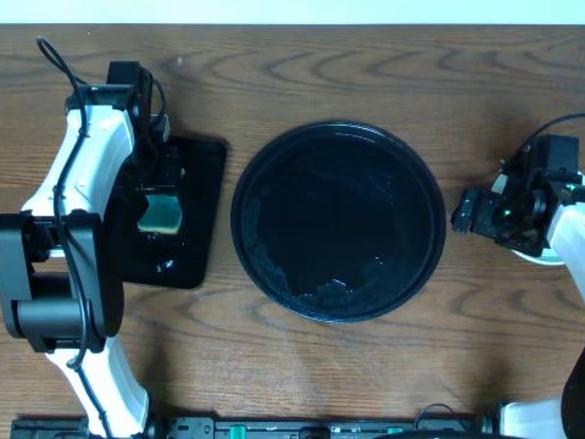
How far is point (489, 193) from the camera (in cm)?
79.5
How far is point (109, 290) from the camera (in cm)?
51.6
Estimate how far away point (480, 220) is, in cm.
79.0
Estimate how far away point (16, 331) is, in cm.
50.4
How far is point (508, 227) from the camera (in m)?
0.751
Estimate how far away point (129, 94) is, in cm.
64.0
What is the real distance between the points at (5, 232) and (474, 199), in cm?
62.1
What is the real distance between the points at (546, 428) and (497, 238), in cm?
29.1
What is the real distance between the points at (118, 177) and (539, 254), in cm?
62.5
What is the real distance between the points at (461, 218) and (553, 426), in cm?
33.3
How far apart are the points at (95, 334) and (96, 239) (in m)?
0.093
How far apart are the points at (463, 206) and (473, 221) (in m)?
0.027
